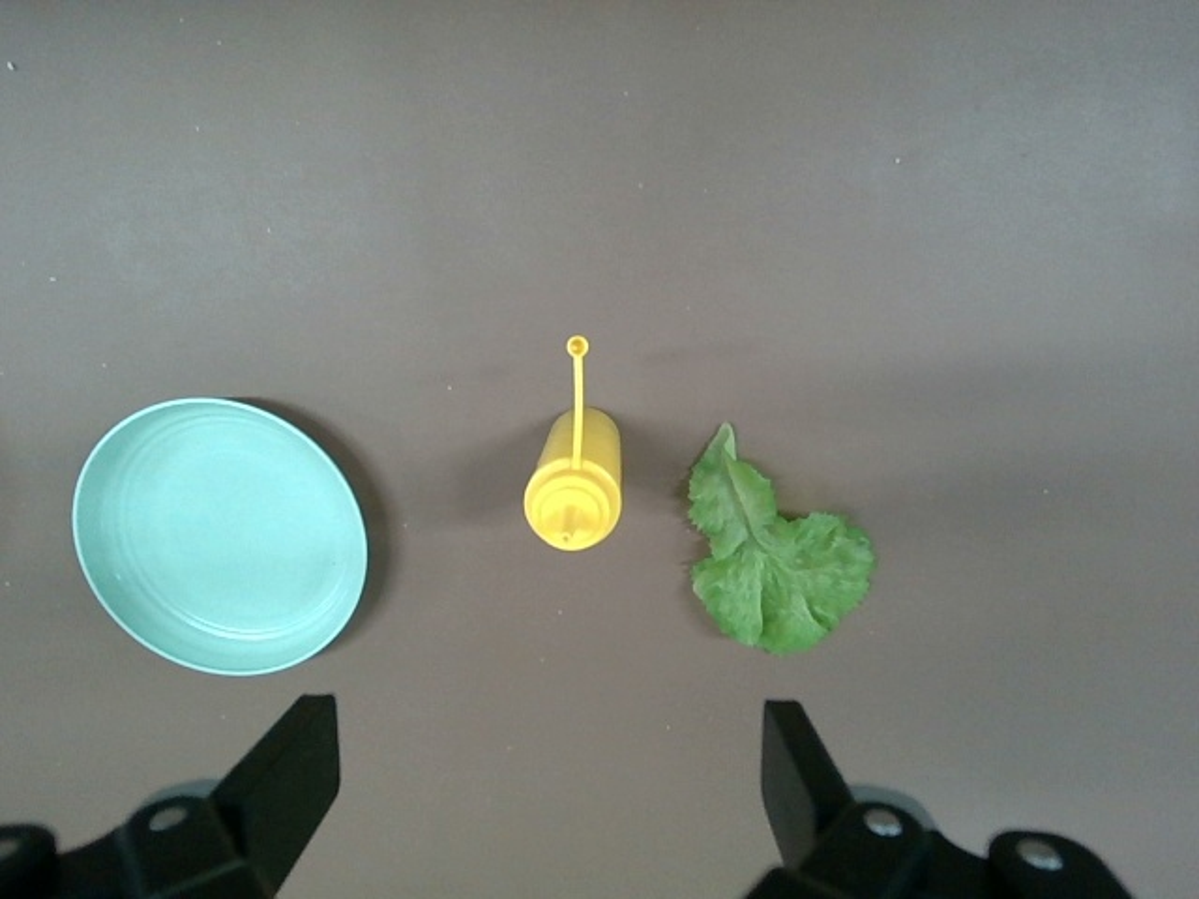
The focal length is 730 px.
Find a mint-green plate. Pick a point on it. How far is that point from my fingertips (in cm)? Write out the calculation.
Where the fingertips would meet: at (556, 716), depth ~ 16.4 cm
Mint-green plate: at (222, 534), depth ~ 50.3 cm
Ahead = object depth - fingertip depth = 50.3 - 16.4 = 33.9 cm
Right of the fingertips ~ -25.6 cm
Down from the fingertips ~ -0.2 cm
Distance = sqrt(ahead**2 + right**2 + down**2) = sqrt(33.9**2 + (-25.6)**2 + (-0.2)**2) = 42.5 cm
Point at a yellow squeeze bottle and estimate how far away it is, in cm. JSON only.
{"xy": [572, 495], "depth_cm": 34.0}
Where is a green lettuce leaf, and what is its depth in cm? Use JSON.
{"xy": [776, 585], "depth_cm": 50.0}
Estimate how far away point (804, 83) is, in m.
0.433
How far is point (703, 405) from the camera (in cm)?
48.1
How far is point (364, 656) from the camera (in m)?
0.530
